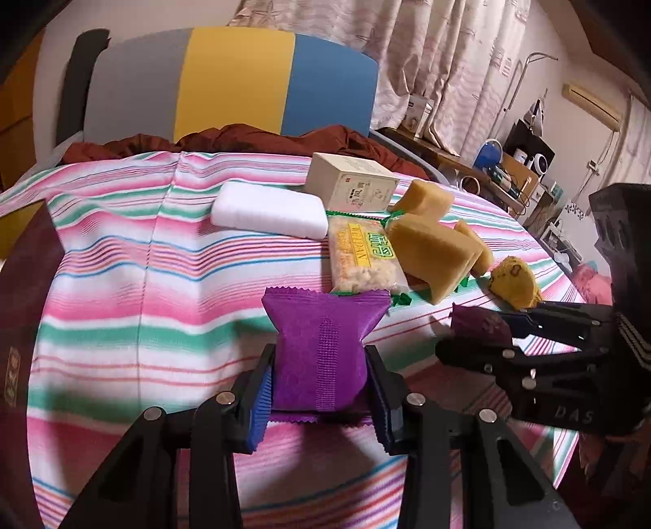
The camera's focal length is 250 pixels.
Prompt: What's the depth of the point at (164, 404) in this frame? [mm] Number only.
Response: 92

Prompt: Compute the depth of the purple packet at (317, 346) in camera coordinates. [mm] Number only. Answer 'NOT_FOUND' if you can't see it.
Response: 99

Prompt: How much distance separates the camera from the point at (342, 395)? [mm] Number only.
Response: 92

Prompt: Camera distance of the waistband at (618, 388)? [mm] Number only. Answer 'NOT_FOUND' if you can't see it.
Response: NOT_FOUND

